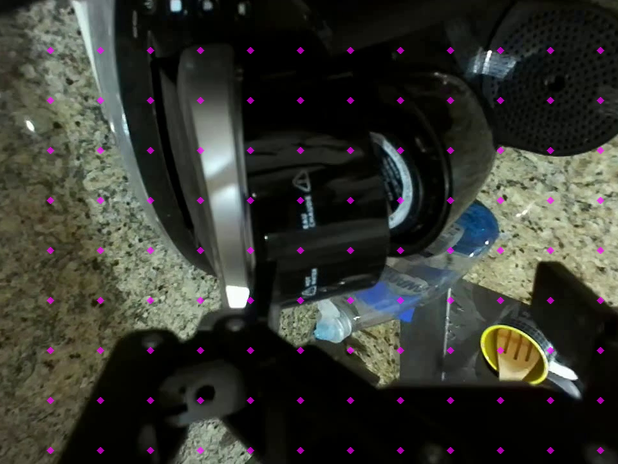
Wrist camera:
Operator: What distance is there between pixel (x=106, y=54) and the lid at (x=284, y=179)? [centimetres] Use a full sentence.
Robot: A string stretched from pixel (x=106, y=54) to the lid at (x=284, y=179) would measure 16.8 cm.
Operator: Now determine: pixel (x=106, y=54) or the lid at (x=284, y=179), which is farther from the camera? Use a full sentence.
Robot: When pixel (x=106, y=54) and the lid at (x=284, y=179) are compared by camera distance, the farther is pixel (x=106, y=54).
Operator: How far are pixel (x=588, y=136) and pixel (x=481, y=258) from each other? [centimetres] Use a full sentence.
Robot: Measured point to point, pixel (x=588, y=136) and pixel (x=481, y=258) are 19.8 cm apart.
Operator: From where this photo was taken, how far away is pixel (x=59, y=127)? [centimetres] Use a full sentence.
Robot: The depth of pixel (x=59, y=127) is 40.6 cm.
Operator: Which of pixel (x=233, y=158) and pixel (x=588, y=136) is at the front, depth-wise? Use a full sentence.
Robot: In this photo, of pixel (x=233, y=158) and pixel (x=588, y=136), the one closer to the camera is pixel (x=233, y=158).
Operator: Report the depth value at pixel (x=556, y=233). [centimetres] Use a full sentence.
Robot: Seen from the camera, pixel (x=556, y=233) lies at a depth of 46.5 cm.
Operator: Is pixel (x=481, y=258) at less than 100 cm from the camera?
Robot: Yes
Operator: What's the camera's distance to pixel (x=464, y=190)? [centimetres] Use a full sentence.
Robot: Pixel (x=464, y=190) is at a depth of 22.7 cm.
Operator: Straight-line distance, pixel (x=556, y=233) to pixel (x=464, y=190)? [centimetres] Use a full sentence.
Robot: Measured in 3D, the distance from pixel (x=556, y=233) to pixel (x=464, y=190) is 29.5 cm.
